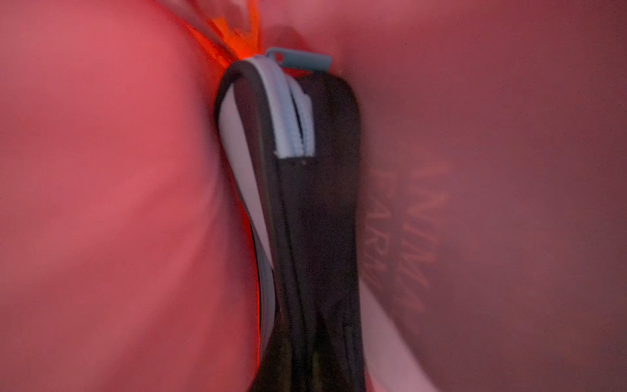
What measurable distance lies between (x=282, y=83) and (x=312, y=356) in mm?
91

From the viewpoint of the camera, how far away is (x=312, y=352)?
2.85 inches

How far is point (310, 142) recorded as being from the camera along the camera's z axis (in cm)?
8.4

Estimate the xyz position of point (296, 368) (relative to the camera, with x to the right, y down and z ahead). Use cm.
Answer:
(-0.2, 5.3, 7.2)

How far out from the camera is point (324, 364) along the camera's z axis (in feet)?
0.21

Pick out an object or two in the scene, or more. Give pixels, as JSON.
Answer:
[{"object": "pencil case", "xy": [315, 203]}]

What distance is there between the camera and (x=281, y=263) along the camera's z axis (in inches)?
3.09

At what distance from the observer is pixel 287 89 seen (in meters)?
0.08

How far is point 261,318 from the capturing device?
16.6 centimetres

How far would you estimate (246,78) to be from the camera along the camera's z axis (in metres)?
0.09

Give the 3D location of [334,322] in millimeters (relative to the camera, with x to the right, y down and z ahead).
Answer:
(16, 59, 109)

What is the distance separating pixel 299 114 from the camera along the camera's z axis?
0.09 metres
